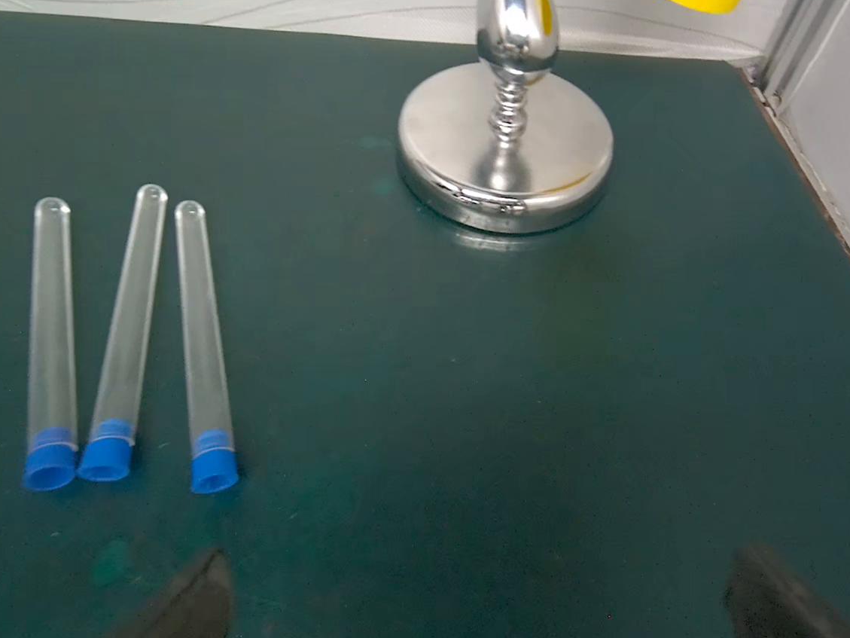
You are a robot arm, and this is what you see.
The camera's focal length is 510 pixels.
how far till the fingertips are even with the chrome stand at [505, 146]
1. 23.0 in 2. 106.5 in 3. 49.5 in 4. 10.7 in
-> 4. 10.7 in
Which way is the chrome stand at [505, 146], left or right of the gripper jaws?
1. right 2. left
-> 1. right
